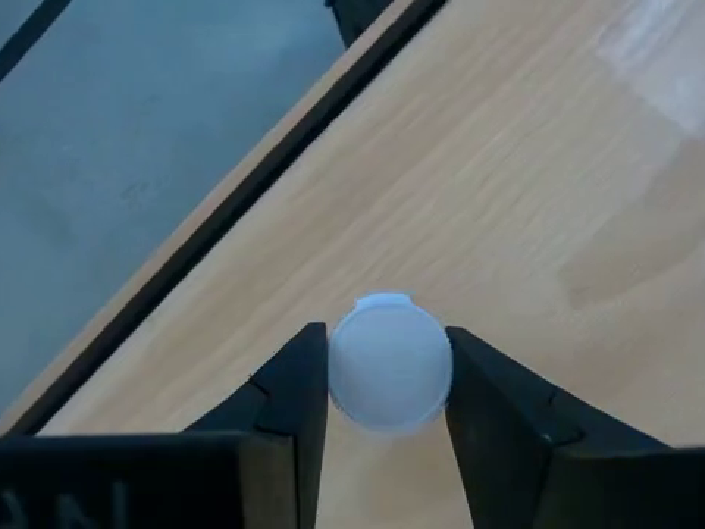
Operator: Which of the two, the white cap seen at 388,362 or the surface at 685,212, is further from the camera?
Robot: The surface at 685,212 is more distant.
Operator: Which of the two, the surface at 21,55 or the surface at 599,46, is further from the camera?
Robot: The surface at 21,55 is more distant.
Operator: Which of the two, the surface at 94,172 or the surface at 688,207, is further from the camera?
Robot: The surface at 94,172 is more distant.
